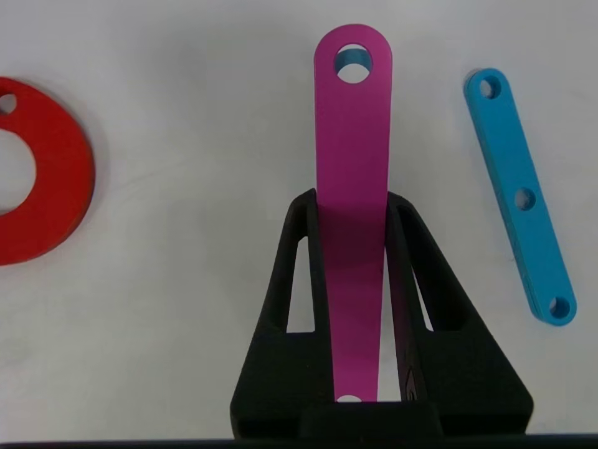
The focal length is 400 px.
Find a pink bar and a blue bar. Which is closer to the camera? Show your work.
Pink bar: pixel (353, 156), depth ≈ 10.8 cm
Blue bar: pixel (519, 199), depth ≈ 17.8 cm
Compare the depths: 10.8 < 17.8
Closer: pink bar
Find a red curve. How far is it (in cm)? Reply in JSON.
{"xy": [63, 176], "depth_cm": 15.0}
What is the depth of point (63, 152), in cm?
15.0
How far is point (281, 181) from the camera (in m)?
0.166
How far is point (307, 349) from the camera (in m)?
0.075
